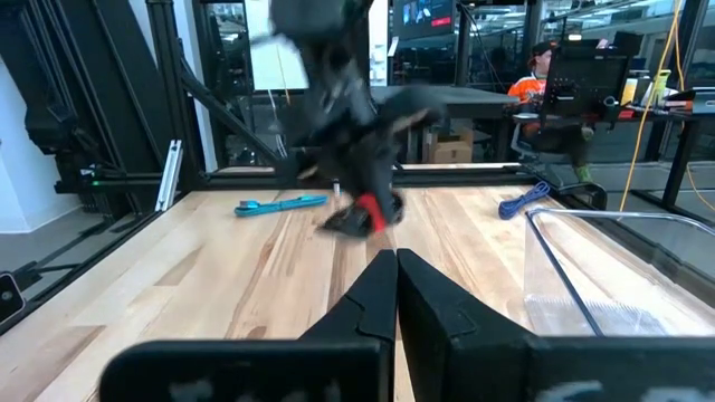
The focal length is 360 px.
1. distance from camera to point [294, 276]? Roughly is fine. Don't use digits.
Forty-six centimetres
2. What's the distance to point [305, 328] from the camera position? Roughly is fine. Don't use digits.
Thirty-seven centimetres
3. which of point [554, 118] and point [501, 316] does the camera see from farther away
Point [554, 118]
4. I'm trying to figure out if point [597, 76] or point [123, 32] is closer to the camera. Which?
Point [597, 76]
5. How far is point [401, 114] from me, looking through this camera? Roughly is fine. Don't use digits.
Thirty-two centimetres
